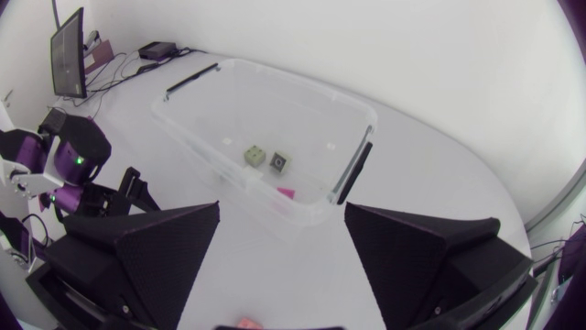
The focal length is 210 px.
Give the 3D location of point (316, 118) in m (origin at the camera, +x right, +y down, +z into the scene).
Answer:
(0.049, -0.056, 0.320)

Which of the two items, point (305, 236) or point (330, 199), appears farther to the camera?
point (305, 236)

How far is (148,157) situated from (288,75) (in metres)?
0.367

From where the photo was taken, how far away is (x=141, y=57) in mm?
847

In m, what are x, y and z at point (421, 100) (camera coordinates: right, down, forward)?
(0.415, -0.164, 0.519)

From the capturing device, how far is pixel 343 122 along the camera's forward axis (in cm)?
29.6

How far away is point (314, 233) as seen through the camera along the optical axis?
32.7 cm

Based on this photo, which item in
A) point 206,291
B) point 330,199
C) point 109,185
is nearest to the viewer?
point 330,199

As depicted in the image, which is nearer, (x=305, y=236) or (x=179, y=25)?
(x=305, y=236)

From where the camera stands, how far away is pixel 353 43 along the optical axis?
0.523 m

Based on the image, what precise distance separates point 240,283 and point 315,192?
21.0 cm

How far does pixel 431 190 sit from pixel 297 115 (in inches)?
13.83

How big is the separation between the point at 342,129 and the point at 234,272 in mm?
274

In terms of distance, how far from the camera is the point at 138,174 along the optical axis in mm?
260

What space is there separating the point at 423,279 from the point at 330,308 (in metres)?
0.279

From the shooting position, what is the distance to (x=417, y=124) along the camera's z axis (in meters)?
0.541

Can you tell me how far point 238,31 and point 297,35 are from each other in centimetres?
24.4

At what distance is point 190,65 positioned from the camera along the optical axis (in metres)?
0.738

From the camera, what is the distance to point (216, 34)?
73.0 cm

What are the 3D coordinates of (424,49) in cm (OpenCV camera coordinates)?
(37.8, -28.6, 41.7)

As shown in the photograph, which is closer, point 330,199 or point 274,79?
point 330,199

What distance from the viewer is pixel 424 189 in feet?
1.270

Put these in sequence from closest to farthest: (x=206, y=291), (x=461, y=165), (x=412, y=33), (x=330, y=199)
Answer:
(x=330, y=199) → (x=206, y=291) → (x=412, y=33) → (x=461, y=165)
